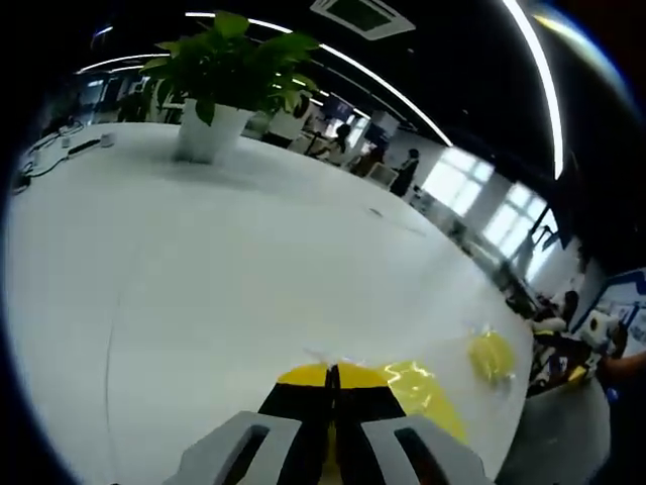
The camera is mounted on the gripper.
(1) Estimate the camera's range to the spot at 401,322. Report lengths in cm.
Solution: 23.5
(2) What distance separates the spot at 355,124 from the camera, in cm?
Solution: 515.2
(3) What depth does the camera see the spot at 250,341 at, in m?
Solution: 0.134
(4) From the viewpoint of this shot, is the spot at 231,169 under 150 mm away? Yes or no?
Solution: No
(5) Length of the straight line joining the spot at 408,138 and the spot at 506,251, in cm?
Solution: 409.6
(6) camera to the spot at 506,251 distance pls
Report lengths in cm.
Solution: 320.7
